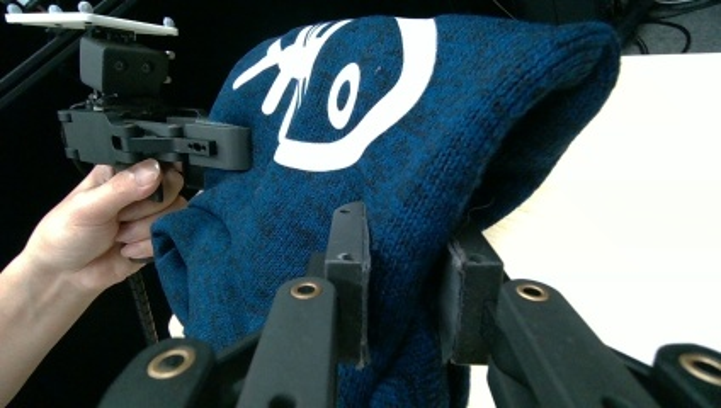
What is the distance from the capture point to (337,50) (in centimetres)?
12.7

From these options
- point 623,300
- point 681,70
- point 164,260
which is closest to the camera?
point 164,260

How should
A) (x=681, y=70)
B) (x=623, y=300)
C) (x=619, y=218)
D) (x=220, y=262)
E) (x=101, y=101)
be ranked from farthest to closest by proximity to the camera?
(x=681, y=70) > (x=619, y=218) > (x=623, y=300) > (x=101, y=101) > (x=220, y=262)

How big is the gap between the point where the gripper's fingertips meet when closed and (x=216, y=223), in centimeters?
11.2

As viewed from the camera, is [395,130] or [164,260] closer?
[395,130]

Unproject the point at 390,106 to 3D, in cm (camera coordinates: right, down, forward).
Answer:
(0.8, -2.5, 9.5)

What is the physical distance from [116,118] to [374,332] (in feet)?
0.72

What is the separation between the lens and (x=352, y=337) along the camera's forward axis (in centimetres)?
7.1

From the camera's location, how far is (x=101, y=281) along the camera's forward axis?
0.27 meters

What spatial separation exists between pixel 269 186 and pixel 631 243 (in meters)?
0.29

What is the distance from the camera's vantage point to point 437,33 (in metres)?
0.09

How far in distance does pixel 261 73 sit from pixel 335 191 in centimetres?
11.9

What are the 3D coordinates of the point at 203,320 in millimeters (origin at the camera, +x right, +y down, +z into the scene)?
(-63, 47, 149)

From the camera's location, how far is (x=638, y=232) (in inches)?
11.29

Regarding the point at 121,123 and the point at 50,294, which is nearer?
the point at 121,123

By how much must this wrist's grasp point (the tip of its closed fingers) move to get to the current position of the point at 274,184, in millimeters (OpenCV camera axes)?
(-40, -14, 25)

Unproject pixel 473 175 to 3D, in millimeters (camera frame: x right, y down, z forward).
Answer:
(23, -6, 75)

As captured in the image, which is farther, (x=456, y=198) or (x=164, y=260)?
(x=164, y=260)

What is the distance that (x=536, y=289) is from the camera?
69 mm

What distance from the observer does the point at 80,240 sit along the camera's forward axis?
0.795ft

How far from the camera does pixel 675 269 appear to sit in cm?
25.9

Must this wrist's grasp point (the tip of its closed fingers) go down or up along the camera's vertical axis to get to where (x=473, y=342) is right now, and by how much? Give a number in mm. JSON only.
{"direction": "down", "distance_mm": 22}

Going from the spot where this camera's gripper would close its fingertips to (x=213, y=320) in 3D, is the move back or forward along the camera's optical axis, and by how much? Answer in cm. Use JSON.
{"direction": "forward", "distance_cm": 3.1}

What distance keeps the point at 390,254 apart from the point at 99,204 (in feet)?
0.74

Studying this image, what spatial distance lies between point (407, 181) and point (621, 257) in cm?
28.3

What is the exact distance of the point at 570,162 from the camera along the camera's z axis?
0.36m

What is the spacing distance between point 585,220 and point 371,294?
0.30 m
